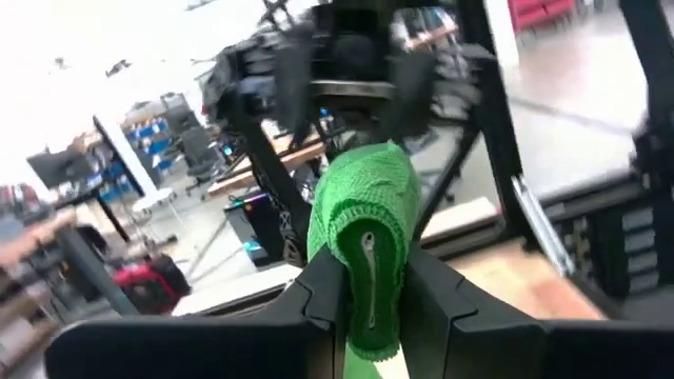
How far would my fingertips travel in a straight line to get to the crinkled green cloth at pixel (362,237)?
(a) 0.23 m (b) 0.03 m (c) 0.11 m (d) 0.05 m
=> b
